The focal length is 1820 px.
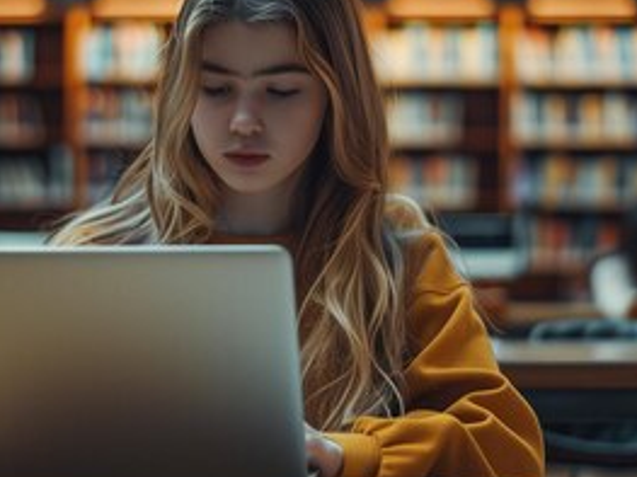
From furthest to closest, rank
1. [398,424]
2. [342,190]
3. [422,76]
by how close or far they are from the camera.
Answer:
[422,76] > [342,190] > [398,424]

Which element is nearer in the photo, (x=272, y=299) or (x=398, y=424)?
(x=272, y=299)

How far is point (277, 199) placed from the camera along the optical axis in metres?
2.04

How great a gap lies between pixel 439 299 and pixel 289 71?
0.94 ft

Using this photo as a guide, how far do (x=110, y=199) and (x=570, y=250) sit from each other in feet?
24.6

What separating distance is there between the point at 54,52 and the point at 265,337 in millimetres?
8320

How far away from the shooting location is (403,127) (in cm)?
947

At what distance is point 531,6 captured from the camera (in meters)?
9.39

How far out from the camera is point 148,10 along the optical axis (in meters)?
9.35

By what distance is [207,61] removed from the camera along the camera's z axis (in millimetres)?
1892

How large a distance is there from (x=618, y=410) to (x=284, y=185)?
0.98 meters

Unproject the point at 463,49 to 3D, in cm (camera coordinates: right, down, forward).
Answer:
(75, -98, 935)

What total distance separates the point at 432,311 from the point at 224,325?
565mm

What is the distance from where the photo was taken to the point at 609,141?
370 inches

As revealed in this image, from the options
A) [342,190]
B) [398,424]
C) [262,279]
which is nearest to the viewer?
[262,279]

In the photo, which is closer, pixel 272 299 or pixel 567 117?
pixel 272 299

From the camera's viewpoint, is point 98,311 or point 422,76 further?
point 422,76

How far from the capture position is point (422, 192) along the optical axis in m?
9.44

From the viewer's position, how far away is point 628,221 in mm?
6225

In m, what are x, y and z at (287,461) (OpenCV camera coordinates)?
(-0.02, 0.17, 1.43)

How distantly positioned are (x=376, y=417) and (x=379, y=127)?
1.15ft

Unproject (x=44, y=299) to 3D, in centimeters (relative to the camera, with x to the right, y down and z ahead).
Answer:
(-21, 5, 140)

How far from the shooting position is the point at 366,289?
75.1 inches
